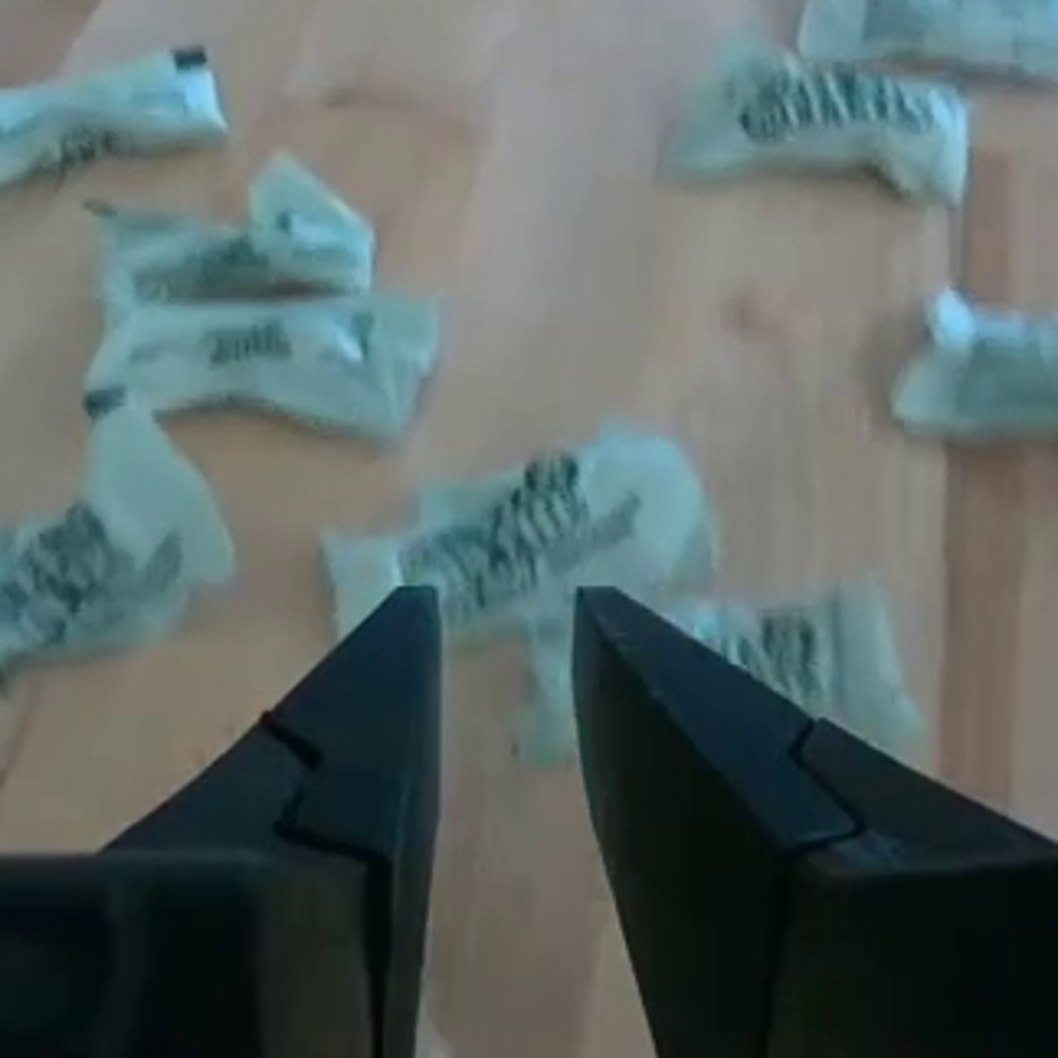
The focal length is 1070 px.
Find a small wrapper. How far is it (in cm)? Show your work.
Location: (319, 358)
Opposite edges: (107, 338), (429, 371)
Size in the image = √((429 - 107)² + (371 - 338)²) = 324 px
Physical size ≈ 5.1 cm
Depth = focal length × physical size / size in the image = 1070 × 5.1 / 324 = 16.8 cm
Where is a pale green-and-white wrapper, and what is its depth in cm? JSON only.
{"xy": [14, 135], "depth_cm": 20.1}
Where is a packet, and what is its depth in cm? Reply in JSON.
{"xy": [1010, 24], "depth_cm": 20.5}
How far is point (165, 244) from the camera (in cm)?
18.3
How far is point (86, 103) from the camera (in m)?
0.204
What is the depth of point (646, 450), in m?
0.166
